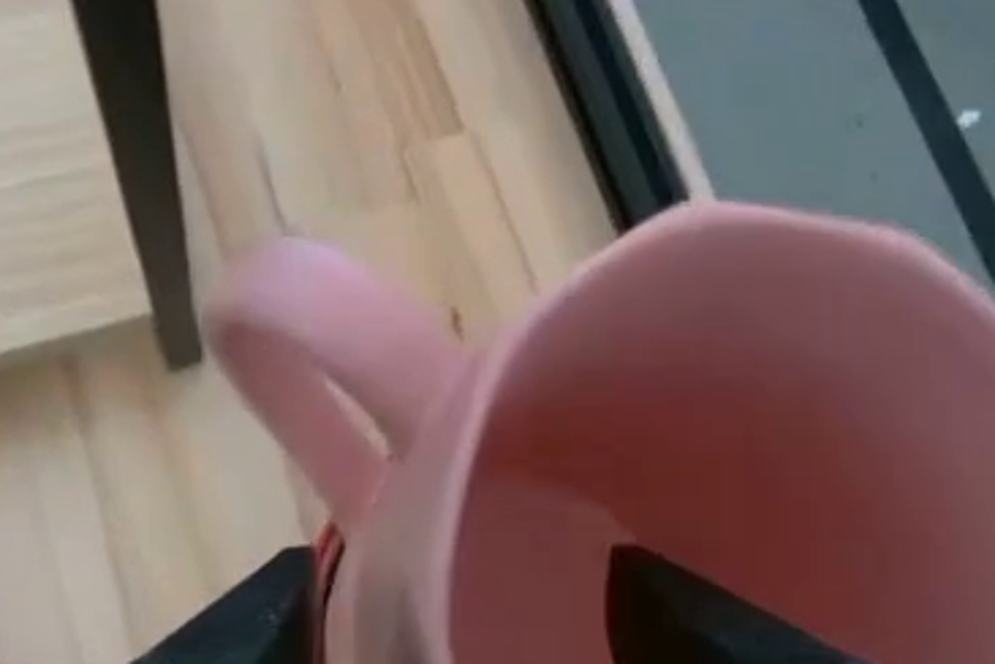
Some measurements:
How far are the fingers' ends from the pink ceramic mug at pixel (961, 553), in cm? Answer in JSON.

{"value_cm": 6.1}

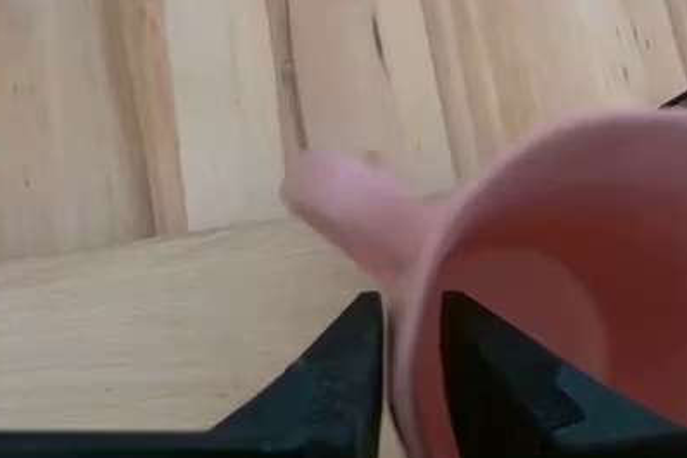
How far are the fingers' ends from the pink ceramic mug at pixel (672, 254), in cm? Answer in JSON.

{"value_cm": 5.9}

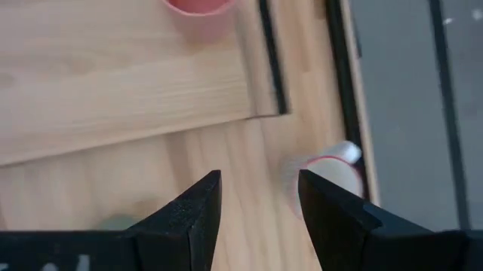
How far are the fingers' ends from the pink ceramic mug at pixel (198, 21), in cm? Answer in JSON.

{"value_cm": 28.5}

